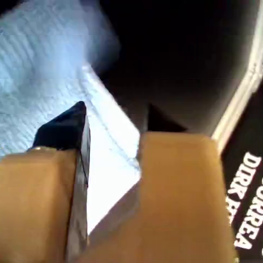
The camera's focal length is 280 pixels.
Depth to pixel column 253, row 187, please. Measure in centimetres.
roughly 72.9 cm
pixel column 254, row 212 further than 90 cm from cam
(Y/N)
N
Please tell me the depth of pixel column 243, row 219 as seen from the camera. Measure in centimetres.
roughly 70.3 cm
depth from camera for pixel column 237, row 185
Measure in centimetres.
roughly 73.4 cm
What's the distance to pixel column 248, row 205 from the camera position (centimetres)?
roughly 71.5 cm
